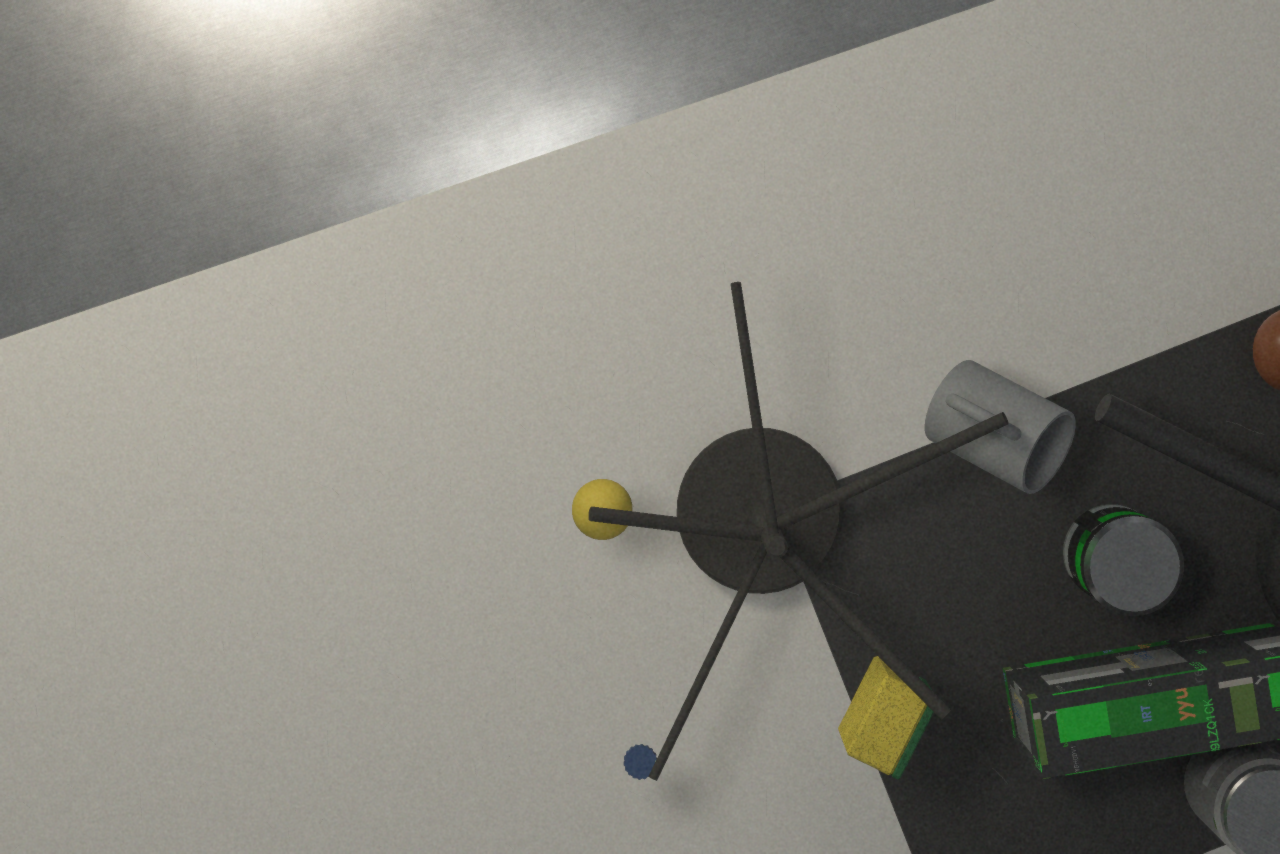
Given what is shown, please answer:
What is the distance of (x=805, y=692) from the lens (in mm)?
2160

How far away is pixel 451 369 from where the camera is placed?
2.145 meters

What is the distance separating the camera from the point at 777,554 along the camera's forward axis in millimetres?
1870

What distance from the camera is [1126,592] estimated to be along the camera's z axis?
80.48 inches

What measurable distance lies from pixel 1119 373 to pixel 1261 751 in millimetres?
307

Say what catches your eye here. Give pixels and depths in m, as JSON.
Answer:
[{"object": "bolt", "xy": [639, 761], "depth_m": 1.945}, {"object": "ball", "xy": [601, 499], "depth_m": 1.919}]

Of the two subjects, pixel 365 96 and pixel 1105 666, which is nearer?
pixel 1105 666

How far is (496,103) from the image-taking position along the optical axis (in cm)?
304.1

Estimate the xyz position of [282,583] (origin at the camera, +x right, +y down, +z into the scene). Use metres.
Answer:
(-0.278, 0.121, 2.155)

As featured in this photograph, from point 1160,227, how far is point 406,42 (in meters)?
1.145

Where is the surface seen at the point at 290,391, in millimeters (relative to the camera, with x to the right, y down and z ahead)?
(-270, -27, 2146)

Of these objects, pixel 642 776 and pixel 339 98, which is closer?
pixel 642 776

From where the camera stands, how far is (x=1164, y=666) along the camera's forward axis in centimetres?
204.4

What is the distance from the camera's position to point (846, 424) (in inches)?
84.55

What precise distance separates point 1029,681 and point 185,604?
651mm

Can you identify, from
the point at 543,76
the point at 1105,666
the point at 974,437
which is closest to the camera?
the point at 974,437

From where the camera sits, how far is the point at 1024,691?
203.9 cm

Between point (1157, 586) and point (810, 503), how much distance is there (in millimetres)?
274
